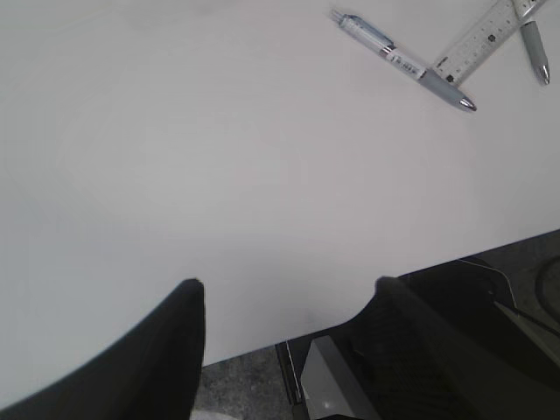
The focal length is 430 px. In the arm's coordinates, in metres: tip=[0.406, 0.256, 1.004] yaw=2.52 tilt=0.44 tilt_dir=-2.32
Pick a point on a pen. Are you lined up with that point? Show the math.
Pen: at (529, 30)
Spot straight below the gripper: (268, 253)
Gap right in the picture ≈ 0.225 m
Gap up in the picture ≈ 0.194 m
Picture right, in the arm's axes = (cos(yaw), sin(yaw)) = (cos(2.52), sin(2.52)) = (-0.813, 0.582)
Picture up, in the arm's axes = (-sin(yaw), cos(yaw)) = (-0.582, -0.813)
Move = gap right * picture right + gap up * picture up = 0.225 * (-0.813, 0.582) + 0.194 * (-0.582, -0.813) = (-0.296, -0.027) m
Target = tip + move = (0.406, 0.256) + (-0.296, -0.027) = (0.110, 0.229) m
Length of the move = sqrt((-0.296)^2 + (-0.027)^2) = 0.297 m
Lined up (within 0.02 m)? 0.297 >= 0.02, so no
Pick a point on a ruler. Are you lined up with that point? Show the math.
Ruler: at (456, 65)
Spot straight below the gripper: (268, 253)
Gap right in the picture ≈ 0.162 m
Gap up in the picture ≈ 0.164 m
Picture right, in the arm's axes = (cos(yaw), sin(yaw)) = (cos(2.52), sin(2.52)) = (-0.813, 0.582)
Picture up, in the arm's axes = (-sin(yaw), cos(yaw)) = (-0.582, -0.813)
Move = gap right * picture right + gap up * picture up = 0.162 * (-0.813, 0.582) + 0.164 * (-0.582, -0.813) = (-0.227, -0.039) m
Target = tip + move = (0.406, 0.256) + (-0.227, -0.039) = (0.179, 0.217) m
Length of the move = sqrt((-0.227)^2 + (-0.039)^2) = 0.230 m
Lined up (within 0.02 m)? 0.230 >= 0.02, so no
